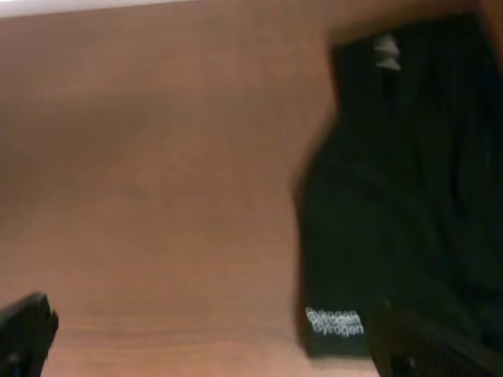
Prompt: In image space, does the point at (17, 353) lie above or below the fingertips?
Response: Below.

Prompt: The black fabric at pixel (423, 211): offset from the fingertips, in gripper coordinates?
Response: 21.0 centimeters to the right, 8.8 centimeters down, 22.3 centimeters forward.

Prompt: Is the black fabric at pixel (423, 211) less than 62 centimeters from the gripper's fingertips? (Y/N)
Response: Y.

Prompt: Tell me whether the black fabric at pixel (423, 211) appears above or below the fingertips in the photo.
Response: Above.

